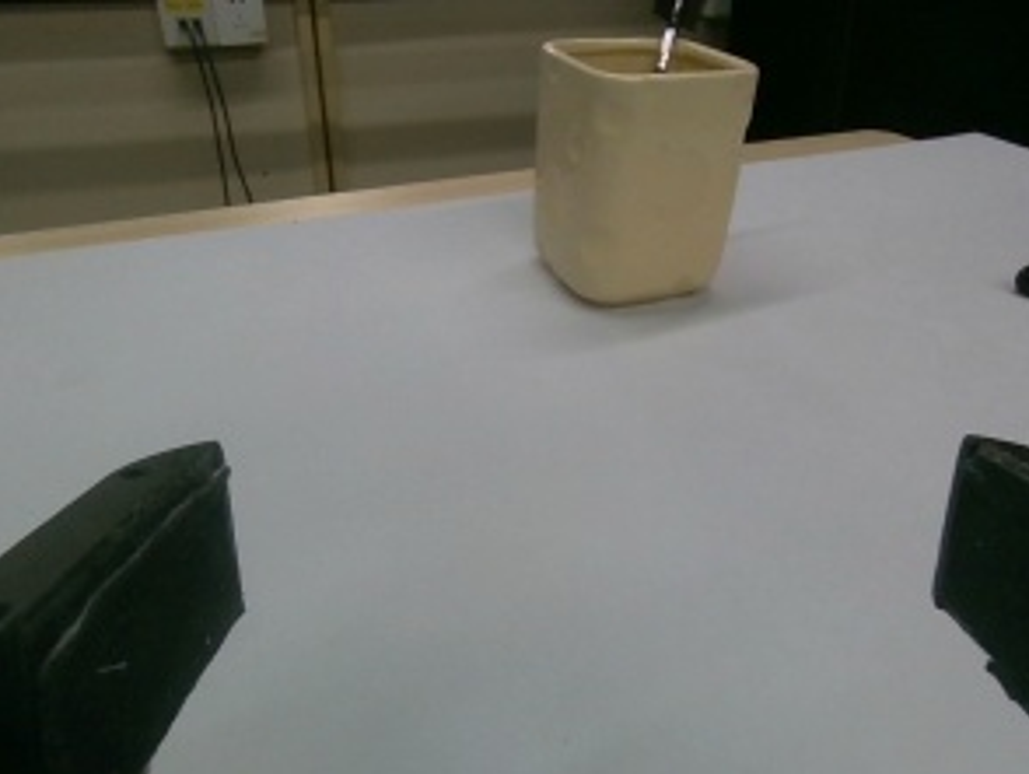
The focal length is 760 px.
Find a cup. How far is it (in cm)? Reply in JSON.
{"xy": [642, 127], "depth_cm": 31.9}
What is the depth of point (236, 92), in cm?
137.8
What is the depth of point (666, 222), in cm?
35.2
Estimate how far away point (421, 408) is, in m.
0.305
